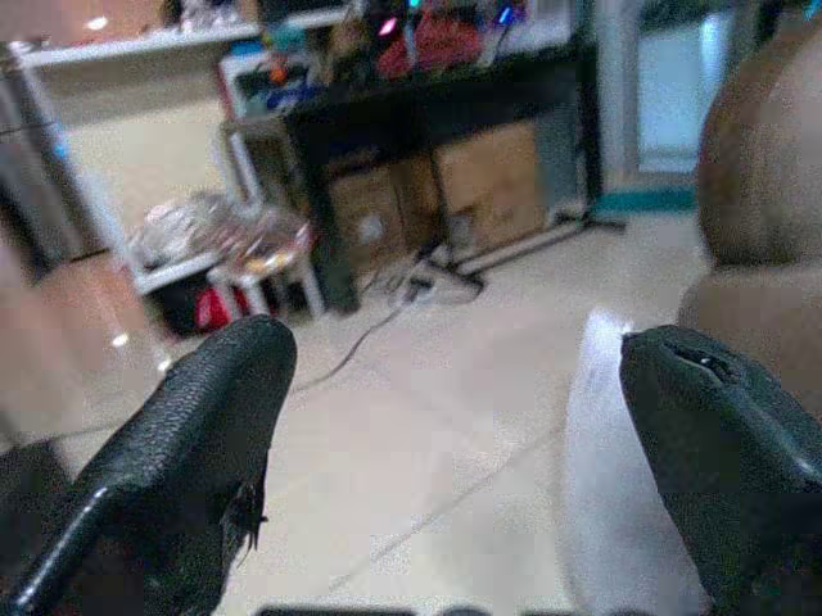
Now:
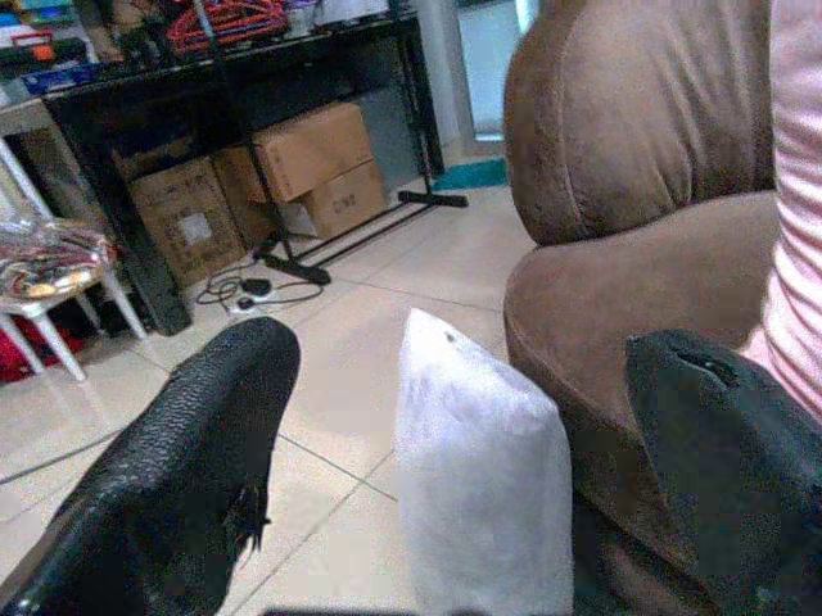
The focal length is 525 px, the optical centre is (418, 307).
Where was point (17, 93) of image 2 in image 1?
[254, 106]
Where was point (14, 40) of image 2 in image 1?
[258, 64]
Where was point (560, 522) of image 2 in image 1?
hidden
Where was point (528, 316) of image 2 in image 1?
[706, 322]
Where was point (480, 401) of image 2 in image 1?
hidden
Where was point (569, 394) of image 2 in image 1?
hidden
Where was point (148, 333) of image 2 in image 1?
[322, 313]
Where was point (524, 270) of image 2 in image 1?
[703, 285]
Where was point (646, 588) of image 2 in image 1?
hidden
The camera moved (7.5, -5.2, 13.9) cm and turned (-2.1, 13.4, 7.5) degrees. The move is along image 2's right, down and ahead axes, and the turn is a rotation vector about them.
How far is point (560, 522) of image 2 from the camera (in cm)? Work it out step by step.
Same point in image 1: hidden, so can't triangulate
Depth ≈ 46.9 cm
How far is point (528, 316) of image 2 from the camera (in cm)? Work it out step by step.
Same point in image 1: (706, 322)
Lens distortion: small
Without the rotation = (706, 322) rotated by (2.1, -13.4, -7.5) degrees = (561, 275)
Parallax in y = 275 - 316 = -41 px
Pixels from centre = 275 - 307 = -32 px
Depth = (focal length * move down - pixels from centre * move ahead) / parallax = (525 * (-5.2) - (-32) * 13.9) / (-41) = (-2730 - (-444.8)) / (-41) = -2285.2 / (-41) = 55.7 cm
